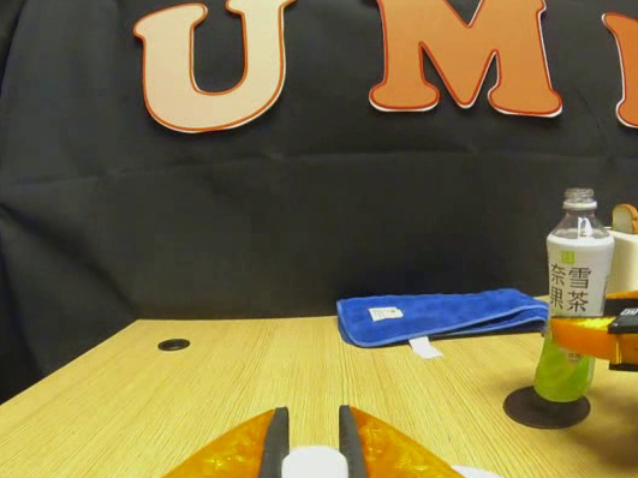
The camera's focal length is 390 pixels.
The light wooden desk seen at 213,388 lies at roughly 0.46 metres from the camera.
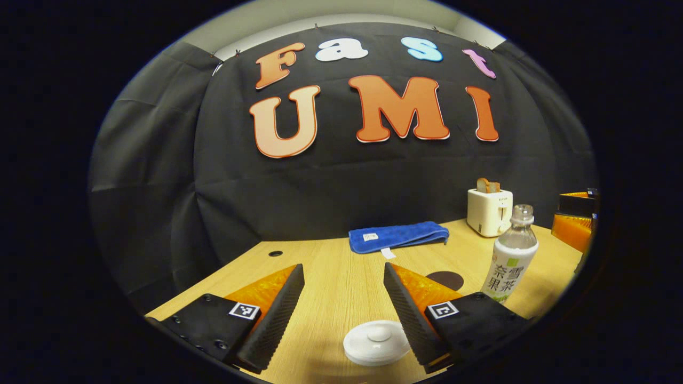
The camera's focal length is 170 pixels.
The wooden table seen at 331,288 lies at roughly 0.36 metres from the camera.
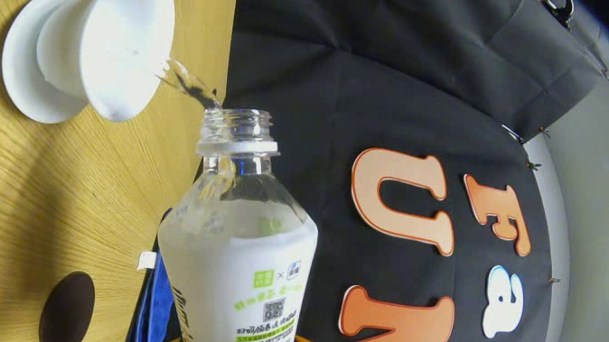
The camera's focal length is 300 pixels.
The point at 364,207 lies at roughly 0.60 metres from the camera.
